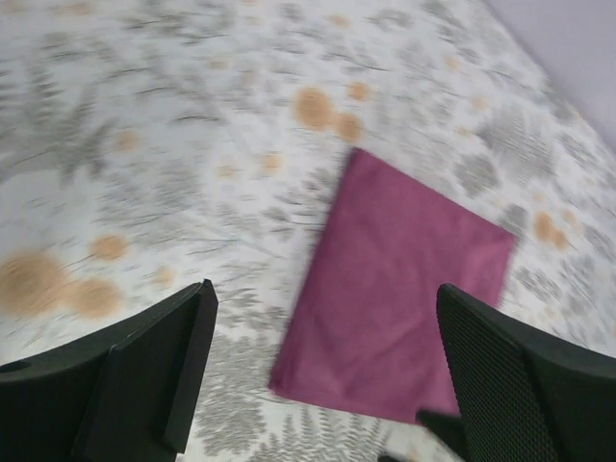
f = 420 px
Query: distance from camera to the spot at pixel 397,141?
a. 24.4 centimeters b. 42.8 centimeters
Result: b. 42.8 centimeters
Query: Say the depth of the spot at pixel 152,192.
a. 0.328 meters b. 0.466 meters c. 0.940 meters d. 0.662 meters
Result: a. 0.328 meters
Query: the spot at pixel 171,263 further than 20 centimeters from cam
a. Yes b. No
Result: a. Yes
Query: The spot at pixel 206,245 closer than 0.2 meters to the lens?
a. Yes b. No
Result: b. No
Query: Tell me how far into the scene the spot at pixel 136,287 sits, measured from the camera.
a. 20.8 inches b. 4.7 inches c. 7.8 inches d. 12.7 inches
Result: d. 12.7 inches
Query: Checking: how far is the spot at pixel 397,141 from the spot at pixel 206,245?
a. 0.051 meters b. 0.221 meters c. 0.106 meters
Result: b. 0.221 meters
